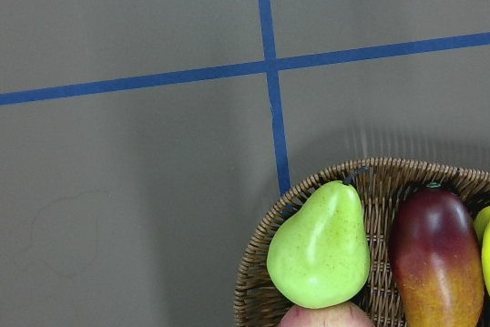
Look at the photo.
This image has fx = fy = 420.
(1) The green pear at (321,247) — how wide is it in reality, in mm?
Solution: 68
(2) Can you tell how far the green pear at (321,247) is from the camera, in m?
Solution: 0.288
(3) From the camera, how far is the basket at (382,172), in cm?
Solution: 32.4
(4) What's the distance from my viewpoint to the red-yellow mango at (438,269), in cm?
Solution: 29.2
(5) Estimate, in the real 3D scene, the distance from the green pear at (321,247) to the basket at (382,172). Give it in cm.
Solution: 7.8
